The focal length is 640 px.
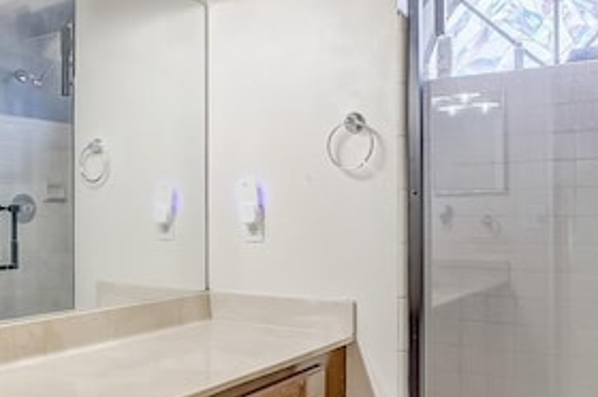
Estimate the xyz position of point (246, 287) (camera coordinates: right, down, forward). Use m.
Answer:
(-0.19, 0.31, 2.26)

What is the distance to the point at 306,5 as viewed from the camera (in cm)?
217

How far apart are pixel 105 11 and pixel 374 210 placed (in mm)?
1075

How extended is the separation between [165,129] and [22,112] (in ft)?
1.85

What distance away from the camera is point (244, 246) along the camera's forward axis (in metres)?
2.27

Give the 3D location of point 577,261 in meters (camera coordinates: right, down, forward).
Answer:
(0.98, 0.22, 2.40)

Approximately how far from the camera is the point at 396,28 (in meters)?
2.02

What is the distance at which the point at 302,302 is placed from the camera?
214 centimetres

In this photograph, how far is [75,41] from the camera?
195 centimetres

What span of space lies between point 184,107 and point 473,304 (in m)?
1.26

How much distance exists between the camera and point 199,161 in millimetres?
2345

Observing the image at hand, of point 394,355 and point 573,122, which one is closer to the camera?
point 394,355

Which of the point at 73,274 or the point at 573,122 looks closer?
the point at 73,274

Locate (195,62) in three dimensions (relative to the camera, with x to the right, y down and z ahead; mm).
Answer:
(-390, -501, 2343)

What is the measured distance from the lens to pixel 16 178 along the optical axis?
1.78m

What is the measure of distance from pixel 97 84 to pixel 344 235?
0.94 metres

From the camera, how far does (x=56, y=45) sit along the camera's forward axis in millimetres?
1887

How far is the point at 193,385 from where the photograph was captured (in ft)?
4.65

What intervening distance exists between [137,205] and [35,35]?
654 mm

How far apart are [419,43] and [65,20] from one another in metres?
1.11

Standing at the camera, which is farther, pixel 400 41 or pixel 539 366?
pixel 539 366
